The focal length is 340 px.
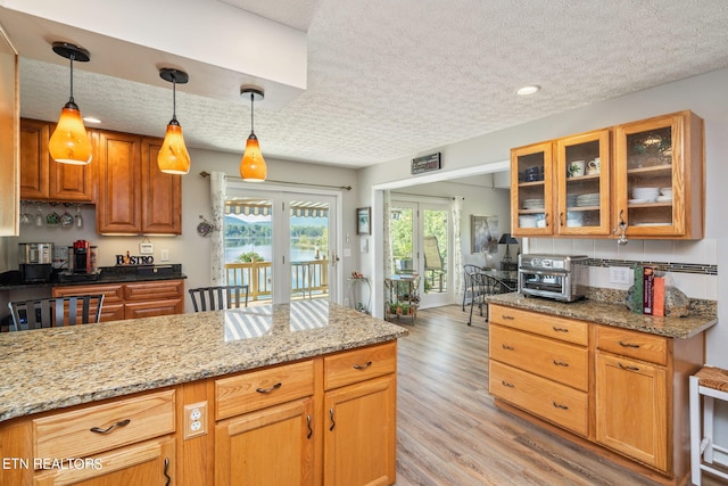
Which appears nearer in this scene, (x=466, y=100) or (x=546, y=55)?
(x=546, y=55)

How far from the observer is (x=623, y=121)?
2549mm

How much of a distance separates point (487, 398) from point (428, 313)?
122 inches

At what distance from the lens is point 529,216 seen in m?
2.88

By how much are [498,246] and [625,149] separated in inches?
202

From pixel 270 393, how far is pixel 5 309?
360 cm

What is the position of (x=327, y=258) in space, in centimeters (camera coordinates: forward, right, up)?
(537, -59, -25)

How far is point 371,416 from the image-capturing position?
1.71 meters

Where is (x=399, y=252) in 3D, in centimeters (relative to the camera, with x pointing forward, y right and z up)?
(618, 66, -17)

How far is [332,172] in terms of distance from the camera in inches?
210

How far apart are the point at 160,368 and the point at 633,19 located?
2641mm

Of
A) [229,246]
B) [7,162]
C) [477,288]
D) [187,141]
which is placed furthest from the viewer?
[477,288]

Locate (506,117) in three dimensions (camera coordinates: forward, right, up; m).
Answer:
(3.05, 1.29, 1.13)

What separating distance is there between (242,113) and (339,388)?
8.17 ft

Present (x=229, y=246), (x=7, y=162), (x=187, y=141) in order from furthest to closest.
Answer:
(x=229, y=246) > (x=187, y=141) > (x=7, y=162)

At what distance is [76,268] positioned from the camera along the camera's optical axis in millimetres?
3426

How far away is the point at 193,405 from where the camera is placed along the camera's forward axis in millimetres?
1284

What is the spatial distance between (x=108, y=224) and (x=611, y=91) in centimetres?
471

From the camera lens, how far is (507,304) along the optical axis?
2.67 metres

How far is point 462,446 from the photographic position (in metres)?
2.30

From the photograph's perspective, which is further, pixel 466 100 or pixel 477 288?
pixel 477 288

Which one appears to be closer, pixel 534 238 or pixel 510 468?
pixel 510 468

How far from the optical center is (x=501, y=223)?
734 centimetres
